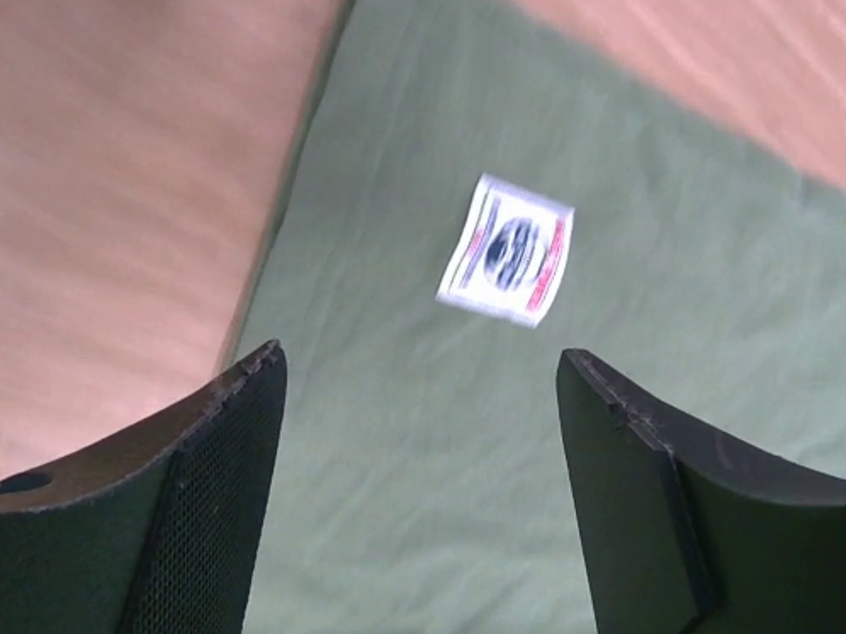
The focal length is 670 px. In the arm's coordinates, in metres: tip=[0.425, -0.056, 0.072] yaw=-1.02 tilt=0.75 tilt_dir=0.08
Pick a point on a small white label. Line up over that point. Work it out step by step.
Small white label: at (507, 247)
Spot straight below the gripper: (350, 298)
Gap right in the image ≈ 0.053 m
Gap up in the image ≈ 0.012 m
Image right, in the arm's axes = (cos(yaw), sin(yaw)) = (cos(-1.02), sin(-1.02)) = (0.523, -0.852)
Image up, in the arm's axes = (-sin(yaw), cos(yaw)) = (0.852, 0.523)
Move = gap right × image right + gap up × image up = 0.053 × (0.523, -0.852) + 0.012 × (0.852, 0.523) = (0.038, -0.039) m
Target = tip + move = (0.425, -0.056) + (0.038, -0.039) = (0.463, -0.095) m
Length of the move = √(0.038² + (-0.039)²) = 0.054 m
Lined up before the move (within 0.02 m)? 0.054 ≥ 0.02, so no
